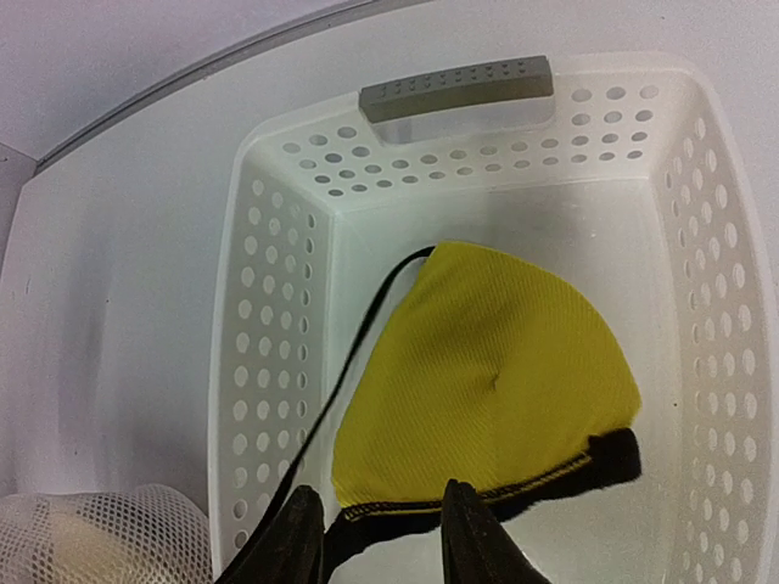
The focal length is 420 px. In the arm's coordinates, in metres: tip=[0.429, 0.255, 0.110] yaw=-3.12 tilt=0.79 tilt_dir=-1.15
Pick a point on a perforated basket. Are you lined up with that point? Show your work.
Perforated basket: pixel (606, 179)
Going straight down, the gripper lands at: (455, 456)
Offset right in the image ≈ 0.087 m
Offset up in the image ≈ 0.130 m
Image right, in the arm's axes = (cos(yaw), sin(yaw)) = (cos(-3.12), sin(-3.12)) = (-1.000, -0.022)
Image up, in the arm's axes = (-sin(yaw), cos(yaw)) = (0.022, -1.000)
Move = offset right × image right + offset up × image up = 0.087 × (-1.000, -0.022) + 0.130 × (0.022, -1.000) = (-0.084, -0.132) m
Target = tip + move = (0.429, 0.255) + (-0.084, -0.132) = (0.345, 0.123) m
Length of the move = √((-0.084)² + (-0.132)²) = 0.156 m
Lined up (within 0.02 m)? 0.156 ≥ 0.02, so no
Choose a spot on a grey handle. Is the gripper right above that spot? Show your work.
Grey handle: pixel (509, 79)
Going straight down, the gripper lands at: (455, 456)
Offset right in the image ≈ 0.043 m
Offset up in the image ≈ 0.138 m
Image right, in the arm's axes = (cos(yaw), sin(yaw)) = (cos(-3.12), sin(-3.12)) = (-1.000, -0.022)
Image up, in the arm's axes = (-sin(yaw), cos(yaw)) = (0.022, -1.000)
Move = offset right × image right + offset up × image up = 0.043 × (-1.000, -0.022) + 0.138 × (0.022, -1.000) = (-0.040, -0.139) m
Target = tip + move = (0.429, 0.255) + (-0.040, -0.139) = (0.389, 0.116) m
Length of the move = √((-0.040)² + (-0.139)²) = 0.145 m
Lined up (within 0.02 m)? 0.145 ≥ 0.02, so no
